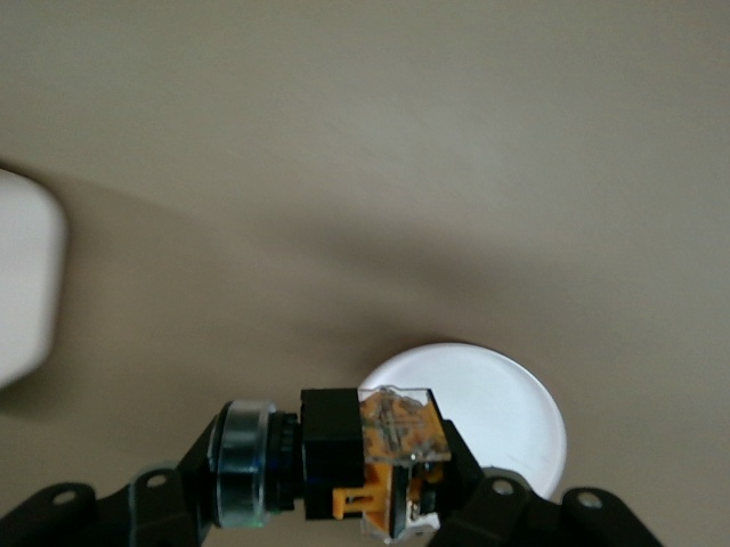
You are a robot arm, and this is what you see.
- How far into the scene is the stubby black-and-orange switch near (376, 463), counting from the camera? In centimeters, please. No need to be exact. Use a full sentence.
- From the viewpoint of this photo, the stubby black-and-orange switch near (376, 463) is 12 cm away.
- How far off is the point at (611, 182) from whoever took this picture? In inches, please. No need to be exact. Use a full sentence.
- The range from the camera to the point at (611, 182) is 14 in.
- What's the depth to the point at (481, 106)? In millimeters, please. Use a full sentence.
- Relative to the camera, the point at (481, 106) sits at a depth of 353 mm.
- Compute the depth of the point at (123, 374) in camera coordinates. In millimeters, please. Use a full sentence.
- The distance from the camera to the point at (123, 374) is 437 mm.
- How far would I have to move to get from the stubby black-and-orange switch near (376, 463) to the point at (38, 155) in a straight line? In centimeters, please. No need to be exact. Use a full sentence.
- Measured point to point, the stubby black-and-orange switch near (376, 463) and the point at (38, 155) are 45 cm apart.
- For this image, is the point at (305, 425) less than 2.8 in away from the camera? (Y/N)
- N
